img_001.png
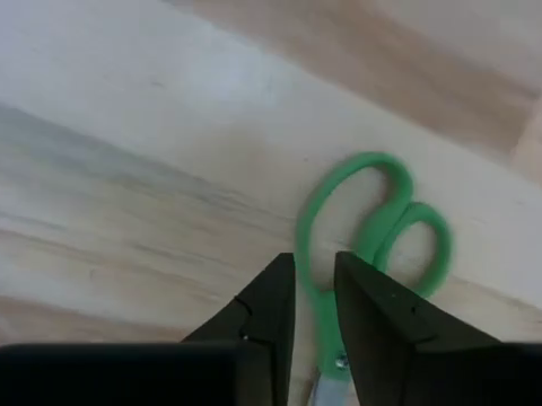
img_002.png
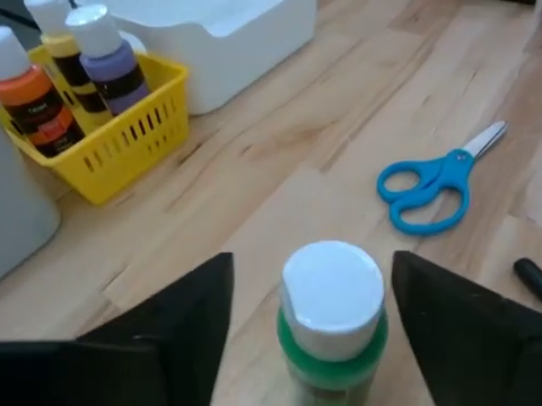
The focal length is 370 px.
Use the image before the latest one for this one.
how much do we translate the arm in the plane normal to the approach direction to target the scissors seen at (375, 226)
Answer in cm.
Adjust 2.0 centimeters to the right and 0.6 centimeters up.
